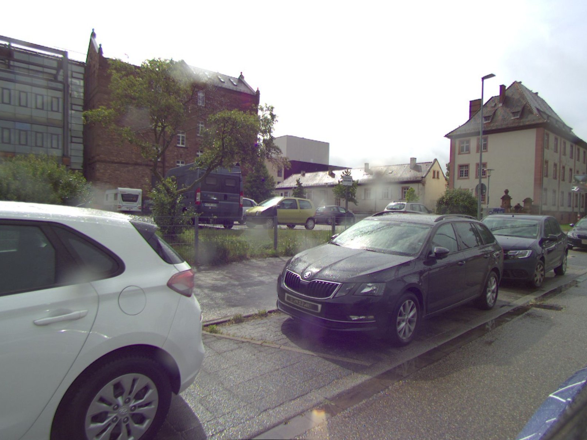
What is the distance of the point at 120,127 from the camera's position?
26.8 feet

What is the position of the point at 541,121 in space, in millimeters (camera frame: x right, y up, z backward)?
(28756, 11045, -44389)

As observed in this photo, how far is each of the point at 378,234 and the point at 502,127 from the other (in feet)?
162

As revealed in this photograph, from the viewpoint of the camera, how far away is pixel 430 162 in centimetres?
5814

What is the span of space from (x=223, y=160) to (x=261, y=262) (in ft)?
10.8

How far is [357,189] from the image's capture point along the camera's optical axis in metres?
65.2

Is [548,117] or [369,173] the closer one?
[548,117]

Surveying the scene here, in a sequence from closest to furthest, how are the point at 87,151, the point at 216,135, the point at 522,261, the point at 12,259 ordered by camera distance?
the point at 12,259 < the point at 522,261 < the point at 216,135 < the point at 87,151

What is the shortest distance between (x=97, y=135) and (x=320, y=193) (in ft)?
139

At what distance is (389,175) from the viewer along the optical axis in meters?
61.3

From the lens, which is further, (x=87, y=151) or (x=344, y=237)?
(x=87, y=151)

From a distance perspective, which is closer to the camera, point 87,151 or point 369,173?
point 87,151

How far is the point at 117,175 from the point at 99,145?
3785mm

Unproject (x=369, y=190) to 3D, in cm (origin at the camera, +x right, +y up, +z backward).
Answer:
(1296, 488, -6348)

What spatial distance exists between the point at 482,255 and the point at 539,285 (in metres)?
3.31

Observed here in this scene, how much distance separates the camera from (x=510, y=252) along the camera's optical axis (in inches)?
313

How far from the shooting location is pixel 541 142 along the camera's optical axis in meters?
44.9

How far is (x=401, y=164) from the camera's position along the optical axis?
61.8m

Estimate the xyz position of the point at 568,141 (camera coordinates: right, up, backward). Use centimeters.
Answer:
(3685, 1014, -5161)

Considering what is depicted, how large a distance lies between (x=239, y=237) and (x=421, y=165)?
2098 inches

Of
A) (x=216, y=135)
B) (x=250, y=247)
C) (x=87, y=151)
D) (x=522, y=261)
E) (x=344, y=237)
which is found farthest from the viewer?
(x=87, y=151)

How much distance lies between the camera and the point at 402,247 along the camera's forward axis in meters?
6.25

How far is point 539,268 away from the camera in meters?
8.06
